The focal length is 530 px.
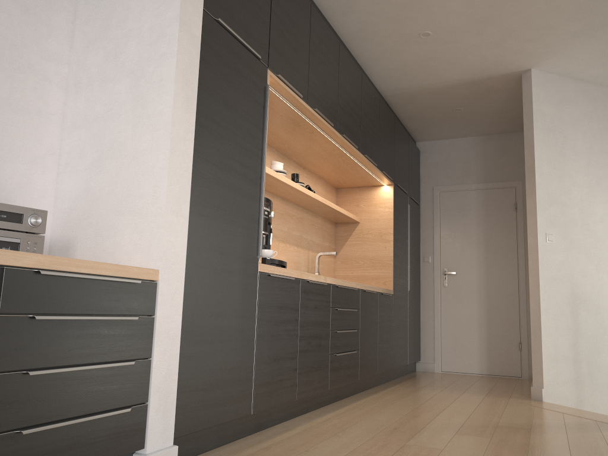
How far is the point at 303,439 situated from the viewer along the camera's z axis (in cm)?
257

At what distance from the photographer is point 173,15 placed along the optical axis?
2147mm

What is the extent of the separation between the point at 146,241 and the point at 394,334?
11.3ft

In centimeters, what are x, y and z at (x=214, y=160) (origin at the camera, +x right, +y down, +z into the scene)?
(-40, -30, 233)

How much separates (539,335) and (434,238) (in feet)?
7.11

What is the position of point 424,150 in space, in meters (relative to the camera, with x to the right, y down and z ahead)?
(1.45, -0.93, 6.35)

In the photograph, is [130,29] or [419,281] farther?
[419,281]

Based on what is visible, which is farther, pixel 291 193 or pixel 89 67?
pixel 291 193

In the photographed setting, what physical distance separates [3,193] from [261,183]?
116cm

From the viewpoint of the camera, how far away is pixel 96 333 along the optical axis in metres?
1.68

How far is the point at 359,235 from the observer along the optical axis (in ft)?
17.1

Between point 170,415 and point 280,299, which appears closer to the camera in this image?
point 170,415

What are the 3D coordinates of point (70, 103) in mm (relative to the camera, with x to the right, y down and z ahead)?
(-1025, -547, 2315)

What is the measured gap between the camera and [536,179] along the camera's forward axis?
4.28 m

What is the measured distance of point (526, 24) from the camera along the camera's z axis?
12.4ft

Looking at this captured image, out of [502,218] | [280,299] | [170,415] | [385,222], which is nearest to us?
[170,415]

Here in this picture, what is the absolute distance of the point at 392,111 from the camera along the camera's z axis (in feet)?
17.8

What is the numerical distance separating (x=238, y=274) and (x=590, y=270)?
3.27 metres

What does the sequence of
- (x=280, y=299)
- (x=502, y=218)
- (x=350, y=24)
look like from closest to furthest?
(x=280, y=299), (x=350, y=24), (x=502, y=218)

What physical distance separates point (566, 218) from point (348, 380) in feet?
7.42

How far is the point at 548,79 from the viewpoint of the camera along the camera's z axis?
4486mm

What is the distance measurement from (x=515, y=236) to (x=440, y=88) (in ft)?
6.41

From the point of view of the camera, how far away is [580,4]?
3.51 metres
